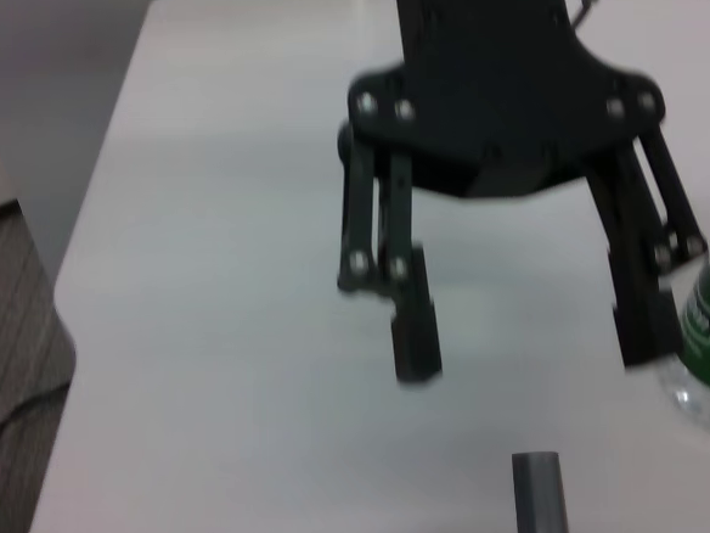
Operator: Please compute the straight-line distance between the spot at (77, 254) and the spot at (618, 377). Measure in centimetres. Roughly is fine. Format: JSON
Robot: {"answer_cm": 31}
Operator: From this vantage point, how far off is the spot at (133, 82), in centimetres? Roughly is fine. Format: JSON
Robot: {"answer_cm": 59}
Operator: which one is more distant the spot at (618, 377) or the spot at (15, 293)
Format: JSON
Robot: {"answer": "spot at (15, 293)"}
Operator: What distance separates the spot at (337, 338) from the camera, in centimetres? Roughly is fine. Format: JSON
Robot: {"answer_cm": 40}
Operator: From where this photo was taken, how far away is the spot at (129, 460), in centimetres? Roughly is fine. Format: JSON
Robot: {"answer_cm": 34}
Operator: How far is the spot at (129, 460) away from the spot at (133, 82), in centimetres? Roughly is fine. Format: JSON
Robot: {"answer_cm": 34}
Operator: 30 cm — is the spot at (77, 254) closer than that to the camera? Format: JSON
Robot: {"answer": false}
